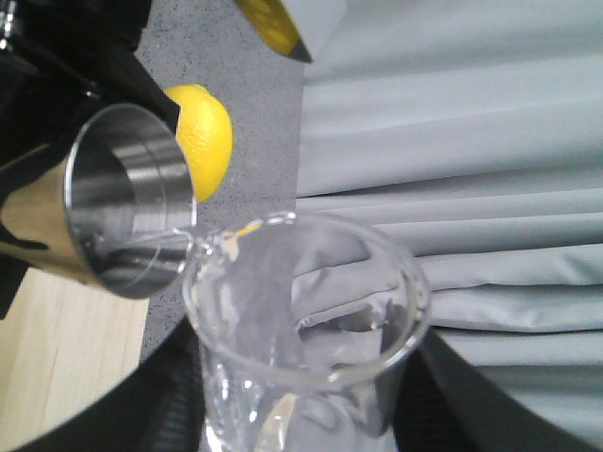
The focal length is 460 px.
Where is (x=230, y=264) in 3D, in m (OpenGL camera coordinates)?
(-0.018, -0.012, -0.110)

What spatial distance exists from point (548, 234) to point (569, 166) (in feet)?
0.369

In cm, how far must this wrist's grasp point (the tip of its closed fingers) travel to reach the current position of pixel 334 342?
2.7

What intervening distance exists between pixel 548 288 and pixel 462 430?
1.803 feet

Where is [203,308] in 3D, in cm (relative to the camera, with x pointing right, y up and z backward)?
(-2.1, -2.0, -9.8)

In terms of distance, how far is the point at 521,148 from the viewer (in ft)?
1.963

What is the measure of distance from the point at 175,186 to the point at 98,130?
29 mm

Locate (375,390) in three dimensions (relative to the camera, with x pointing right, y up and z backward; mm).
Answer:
(12, -30, -79)

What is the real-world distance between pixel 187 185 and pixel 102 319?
7.57 inches

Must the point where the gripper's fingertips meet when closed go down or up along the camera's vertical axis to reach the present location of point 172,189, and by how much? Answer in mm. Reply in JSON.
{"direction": "up", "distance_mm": 39}

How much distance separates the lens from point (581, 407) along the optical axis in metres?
0.493

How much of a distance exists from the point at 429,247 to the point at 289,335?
1.586 feet

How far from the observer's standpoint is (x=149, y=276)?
0.404ft

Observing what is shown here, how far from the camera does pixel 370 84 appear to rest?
0.728 m

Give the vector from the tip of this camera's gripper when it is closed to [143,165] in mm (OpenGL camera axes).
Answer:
(-45, 46, -11)

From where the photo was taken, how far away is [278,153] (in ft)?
2.046

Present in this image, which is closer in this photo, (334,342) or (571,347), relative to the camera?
(334,342)

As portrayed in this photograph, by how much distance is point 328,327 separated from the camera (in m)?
0.147

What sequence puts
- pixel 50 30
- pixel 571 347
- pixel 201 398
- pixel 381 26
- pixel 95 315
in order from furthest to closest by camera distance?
pixel 381 26 > pixel 571 347 > pixel 95 315 > pixel 50 30 > pixel 201 398

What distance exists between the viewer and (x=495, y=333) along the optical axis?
0.534 meters

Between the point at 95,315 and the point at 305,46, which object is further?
the point at 95,315

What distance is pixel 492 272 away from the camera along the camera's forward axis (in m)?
0.542

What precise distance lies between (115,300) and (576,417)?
474mm

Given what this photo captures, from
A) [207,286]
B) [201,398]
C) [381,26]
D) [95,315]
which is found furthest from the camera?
[381,26]

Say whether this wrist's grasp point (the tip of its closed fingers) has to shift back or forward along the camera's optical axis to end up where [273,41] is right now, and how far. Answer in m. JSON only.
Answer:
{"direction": "forward", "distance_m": 0.032}

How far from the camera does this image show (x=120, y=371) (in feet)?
0.982

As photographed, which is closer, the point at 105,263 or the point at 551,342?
the point at 105,263
